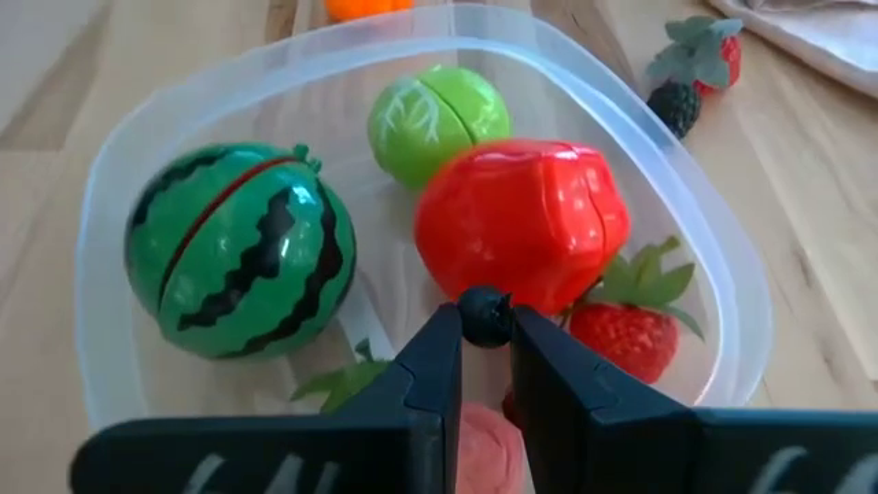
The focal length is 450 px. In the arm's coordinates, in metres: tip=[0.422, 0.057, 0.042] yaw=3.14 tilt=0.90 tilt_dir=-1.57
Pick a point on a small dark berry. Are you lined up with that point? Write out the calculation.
Small dark berry: at (483, 314)
Where the gripper would land if lowered vertically: (491, 325)
Error right in the image ~ -0.003 m
Error up in the image ~ 0.001 m
Image right, in the arm's axes = (cos(yaw), sin(yaw)) = (cos(3.14), sin(3.14)) = (-1.000, 0.002)
Image up, in the arm's axes = (-sin(yaw), cos(yaw)) = (-0.002, -1.000)
Move = error right * image right + error up * image up = -0.003 * (-1.000, 0.002) + 0.001 * (-0.002, -1.000) = (0.003, -0.001) m
Goal = tip + move = (0.422, 0.057) + (0.003, -0.001) = (0.425, 0.056) m
Distance to move = sqrt(0.003**2 + (-0.001)**2) = 0.003 m
Lined up (within 0.02 m)? 0.003 < 0.02, so yes
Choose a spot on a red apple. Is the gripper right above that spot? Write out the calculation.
Red apple: at (521, 225)
Where the gripper would land if lowered vertically: (491, 325)
Error right in the image ~ 0.007 m
Error up in the image ~ 0.022 m
Image right, in the arm's axes = (cos(yaw), sin(yaw)) = (cos(3.14), sin(3.14)) = (-1.000, 0.002)
Image up, in the arm's axes = (-sin(yaw), cos(yaw)) = (-0.002, -1.000)
Move = error right * image right + error up * image up = 0.007 * (-1.000, 0.002) + 0.022 * (-0.002, -1.000) = (-0.007, -0.022) m
Goal = tip + move = (0.422, 0.057) + (-0.007, -0.022) = (0.415, 0.035) m
Distance to move = sqrt((-0.007)**2 + (-0.022)**2) = 0.023 m
Lined up (within 0.02 m)? 0.023 >= 0.02, so no
